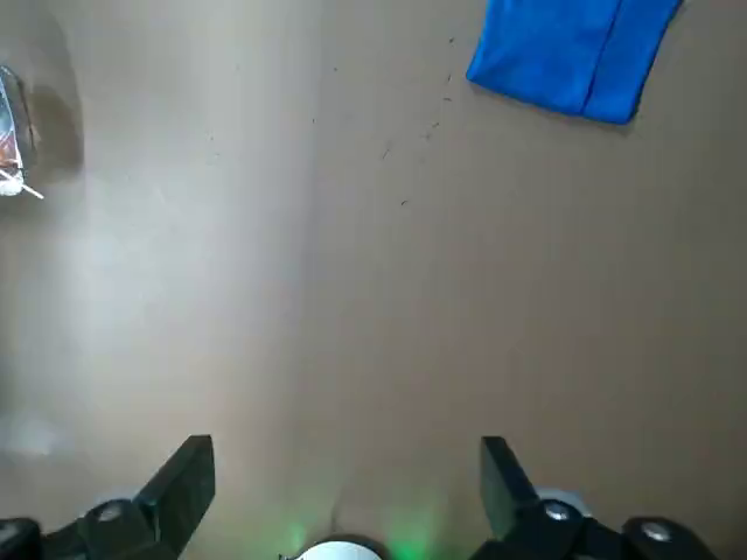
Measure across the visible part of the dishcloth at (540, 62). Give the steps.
Physical size ≈ 18.0 cm
Endpoints: (470, 62), (653, 62)
Size in the image = 653 - 470 = 183 px
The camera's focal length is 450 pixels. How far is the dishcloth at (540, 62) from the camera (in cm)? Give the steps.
Distance from the camera = focal length * physical size / size in the image = 450 * 18.0 / 183 = 44.3 cm
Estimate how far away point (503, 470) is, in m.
0.12
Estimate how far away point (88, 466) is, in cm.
64.9
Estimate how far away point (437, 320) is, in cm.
54.7
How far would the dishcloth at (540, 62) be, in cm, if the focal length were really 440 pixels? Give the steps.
Distance from the camera = focal length * physical size / size in the image = 440 * 18.0 / 183 = 43.3 cm
